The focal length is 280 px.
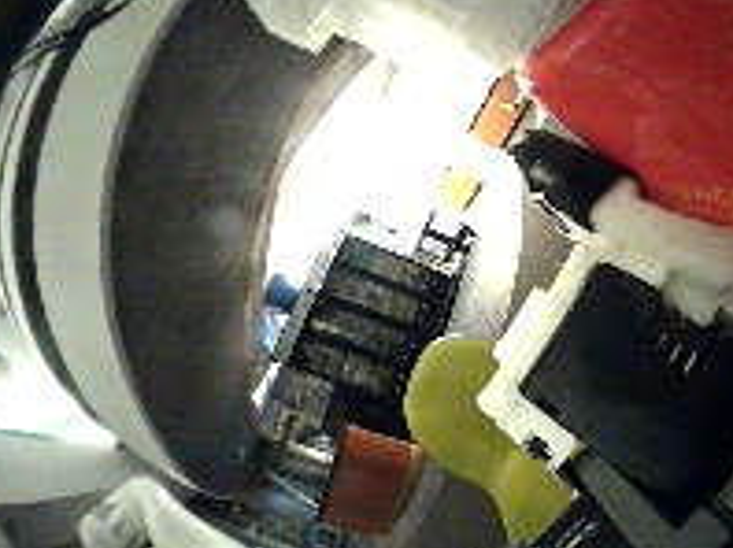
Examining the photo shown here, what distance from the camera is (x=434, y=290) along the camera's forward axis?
3.70 m

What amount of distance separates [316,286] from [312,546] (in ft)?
14.95

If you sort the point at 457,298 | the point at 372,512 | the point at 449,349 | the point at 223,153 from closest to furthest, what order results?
the point at 449,349 < the point at 223,153 < the point at 372,512 < the point at 457,298

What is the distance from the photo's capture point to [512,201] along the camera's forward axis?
3.10 meters

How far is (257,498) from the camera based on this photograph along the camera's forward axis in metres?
4.07

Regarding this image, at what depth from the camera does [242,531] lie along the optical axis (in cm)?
368.1

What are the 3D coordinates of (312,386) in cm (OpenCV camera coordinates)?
(-79.0, 150.0, 375.4)

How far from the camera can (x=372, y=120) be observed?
15.025 ft

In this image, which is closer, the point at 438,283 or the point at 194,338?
the point at 194,338

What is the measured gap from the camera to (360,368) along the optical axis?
3.62 metres

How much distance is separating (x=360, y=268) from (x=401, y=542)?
320.7 centimetres

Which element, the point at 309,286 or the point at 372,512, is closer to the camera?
the point at 372,512

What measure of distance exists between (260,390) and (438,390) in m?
4.31

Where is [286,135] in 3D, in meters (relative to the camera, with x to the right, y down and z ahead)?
(-0.737, -1.218, 2.460)

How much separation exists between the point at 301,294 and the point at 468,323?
204.1cm

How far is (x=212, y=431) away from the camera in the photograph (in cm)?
312.8

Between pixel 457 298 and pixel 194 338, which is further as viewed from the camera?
pixel 457 298

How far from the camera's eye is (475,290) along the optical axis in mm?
2976

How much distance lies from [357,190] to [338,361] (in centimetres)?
256.9

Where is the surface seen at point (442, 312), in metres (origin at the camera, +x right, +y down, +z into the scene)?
(0.979, 0.495, 3.595)

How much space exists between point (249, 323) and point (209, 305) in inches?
40.71

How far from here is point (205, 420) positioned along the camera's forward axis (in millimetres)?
2937

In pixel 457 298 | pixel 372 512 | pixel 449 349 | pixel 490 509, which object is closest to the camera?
pixel 449 349
